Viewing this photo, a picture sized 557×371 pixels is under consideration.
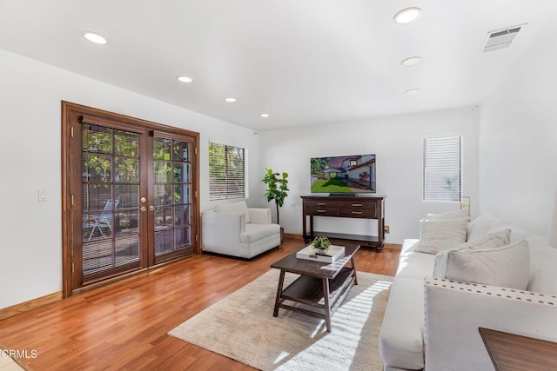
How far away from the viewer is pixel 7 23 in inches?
76.5

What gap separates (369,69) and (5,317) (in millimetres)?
4190

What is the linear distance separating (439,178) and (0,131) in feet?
18.7

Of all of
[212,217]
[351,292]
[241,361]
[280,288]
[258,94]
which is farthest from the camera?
[212,217]

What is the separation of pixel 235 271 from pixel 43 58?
10.2 ft

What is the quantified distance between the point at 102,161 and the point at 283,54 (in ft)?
8.00

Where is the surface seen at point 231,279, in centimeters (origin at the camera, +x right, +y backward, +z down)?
(-58, -327, 118)

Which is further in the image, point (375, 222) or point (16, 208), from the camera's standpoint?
point (375, 222)

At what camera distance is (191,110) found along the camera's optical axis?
4.29 m

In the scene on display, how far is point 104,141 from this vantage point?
124 inches

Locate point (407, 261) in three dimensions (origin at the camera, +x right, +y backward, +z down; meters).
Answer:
(1.25, -2.52, 0.74)

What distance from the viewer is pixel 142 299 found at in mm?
2729

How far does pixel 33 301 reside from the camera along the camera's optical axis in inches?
99.3

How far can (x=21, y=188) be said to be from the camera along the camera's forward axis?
2475mm

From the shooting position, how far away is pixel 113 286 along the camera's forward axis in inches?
121

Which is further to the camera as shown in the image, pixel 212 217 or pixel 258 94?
pixel 212 217

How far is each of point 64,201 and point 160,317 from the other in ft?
5.34

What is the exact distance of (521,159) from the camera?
2326 mm

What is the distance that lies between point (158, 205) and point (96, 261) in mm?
1020

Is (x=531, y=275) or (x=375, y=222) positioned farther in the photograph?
(x=375, y=222)

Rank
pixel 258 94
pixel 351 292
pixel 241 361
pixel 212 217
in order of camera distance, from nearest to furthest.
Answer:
pixel 241 361 → pixel 351 292 → pixel 258 94 → pixel 212 217

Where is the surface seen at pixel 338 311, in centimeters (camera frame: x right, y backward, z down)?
(55, -239, 116)

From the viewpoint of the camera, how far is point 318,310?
2.42 meters
